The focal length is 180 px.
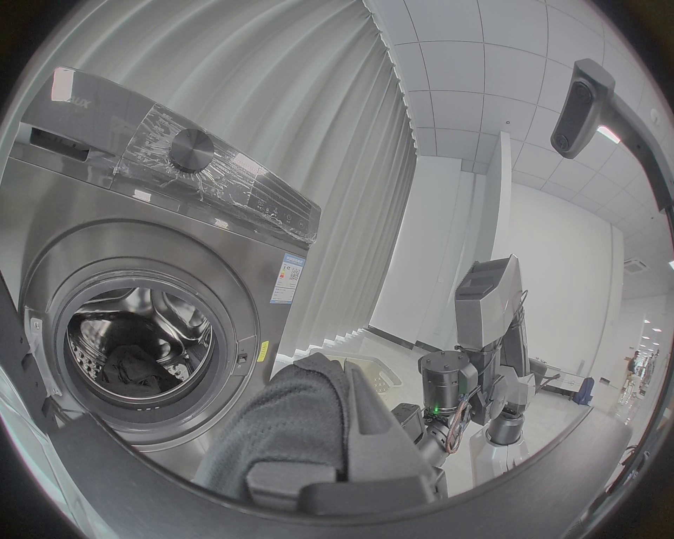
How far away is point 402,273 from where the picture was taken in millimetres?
2556

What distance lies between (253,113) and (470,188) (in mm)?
3042

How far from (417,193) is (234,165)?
292.2 centimetres

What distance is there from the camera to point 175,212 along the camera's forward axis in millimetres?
184

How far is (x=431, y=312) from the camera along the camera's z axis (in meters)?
2.385

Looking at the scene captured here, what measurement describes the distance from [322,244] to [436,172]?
8.322 feet

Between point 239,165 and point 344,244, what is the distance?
117.2 centimetres

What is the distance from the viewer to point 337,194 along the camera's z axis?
1129 millimetres

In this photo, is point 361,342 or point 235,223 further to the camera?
point 361,342

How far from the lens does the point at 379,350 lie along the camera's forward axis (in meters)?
1.971

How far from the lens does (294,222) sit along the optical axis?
1.157 ft

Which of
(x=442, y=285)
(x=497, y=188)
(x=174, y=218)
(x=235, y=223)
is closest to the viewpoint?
(x=174, y=218)

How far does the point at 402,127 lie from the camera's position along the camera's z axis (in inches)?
69.13

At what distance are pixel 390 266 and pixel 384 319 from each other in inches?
31.10

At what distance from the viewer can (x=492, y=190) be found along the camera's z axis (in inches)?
69.62

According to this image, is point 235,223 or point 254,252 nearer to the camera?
point 235,223

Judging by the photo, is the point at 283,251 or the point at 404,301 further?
the point at 404,301

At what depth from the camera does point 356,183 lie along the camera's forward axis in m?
1.272

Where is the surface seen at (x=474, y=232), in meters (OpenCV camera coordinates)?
(2.004, -0.545, 2.250)

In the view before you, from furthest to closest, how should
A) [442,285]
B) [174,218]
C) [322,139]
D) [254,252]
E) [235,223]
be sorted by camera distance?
[442,285] > [322,139] > [254,252] > [235,223] > [174,218]

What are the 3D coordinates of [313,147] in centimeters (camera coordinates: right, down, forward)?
(-12.0, -62.6, 82.7)

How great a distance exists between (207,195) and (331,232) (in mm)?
1015

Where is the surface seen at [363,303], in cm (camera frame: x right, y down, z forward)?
(32.5, 40.8, 217.5)
